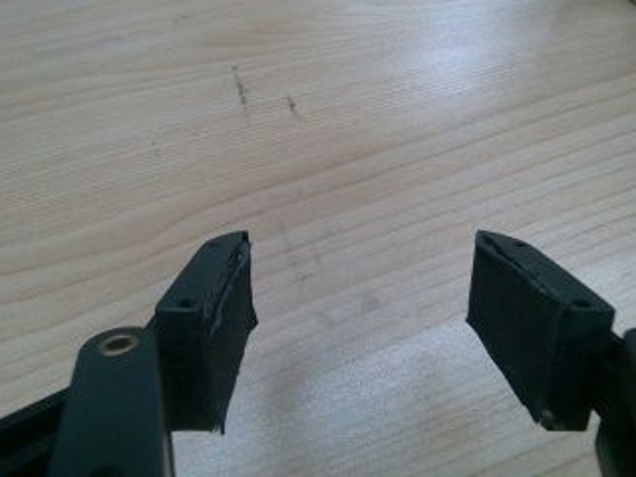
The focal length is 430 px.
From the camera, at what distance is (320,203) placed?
0.166 meters

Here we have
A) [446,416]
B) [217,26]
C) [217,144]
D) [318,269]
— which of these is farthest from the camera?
[217,26]

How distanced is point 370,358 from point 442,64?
0.479 ft

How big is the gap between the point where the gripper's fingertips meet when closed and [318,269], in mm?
40

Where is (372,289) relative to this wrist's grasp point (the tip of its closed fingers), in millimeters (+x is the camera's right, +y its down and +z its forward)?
(9, 11, 34)

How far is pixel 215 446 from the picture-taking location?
0.123 meters

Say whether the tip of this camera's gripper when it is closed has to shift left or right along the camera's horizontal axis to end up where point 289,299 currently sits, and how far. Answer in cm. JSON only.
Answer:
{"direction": "left", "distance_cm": 2.0}

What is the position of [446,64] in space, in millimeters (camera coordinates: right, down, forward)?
(61, -83, 204)

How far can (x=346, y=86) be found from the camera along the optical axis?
0.657 feet

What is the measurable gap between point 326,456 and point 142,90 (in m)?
0.182

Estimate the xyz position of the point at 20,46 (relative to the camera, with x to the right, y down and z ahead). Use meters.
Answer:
(-0.163, -0.105, 0.233)

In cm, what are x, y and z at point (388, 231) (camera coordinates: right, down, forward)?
(2.6, -0.3, 15.8)

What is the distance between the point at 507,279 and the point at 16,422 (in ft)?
0.288

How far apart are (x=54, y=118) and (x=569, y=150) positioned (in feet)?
0.751

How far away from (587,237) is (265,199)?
0.118 metres

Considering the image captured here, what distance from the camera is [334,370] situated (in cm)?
13.3

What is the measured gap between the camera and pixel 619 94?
7.39 inches

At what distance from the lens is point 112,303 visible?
14.9 centimetres

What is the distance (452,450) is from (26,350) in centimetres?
13.8

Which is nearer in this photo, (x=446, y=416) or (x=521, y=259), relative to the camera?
(x=521, y=259)

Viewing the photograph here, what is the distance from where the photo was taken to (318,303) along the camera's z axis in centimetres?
14.5

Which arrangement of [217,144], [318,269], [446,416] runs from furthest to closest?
[217,144], [318,269], [446,416]

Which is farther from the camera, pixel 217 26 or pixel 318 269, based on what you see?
pixel 217 26

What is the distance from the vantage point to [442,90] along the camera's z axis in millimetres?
195

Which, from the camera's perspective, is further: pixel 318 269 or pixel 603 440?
pixel 318 269

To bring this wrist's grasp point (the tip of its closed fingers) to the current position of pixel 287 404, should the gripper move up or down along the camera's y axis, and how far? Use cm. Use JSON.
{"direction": "down", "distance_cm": 4.3}

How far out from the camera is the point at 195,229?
0.163 m
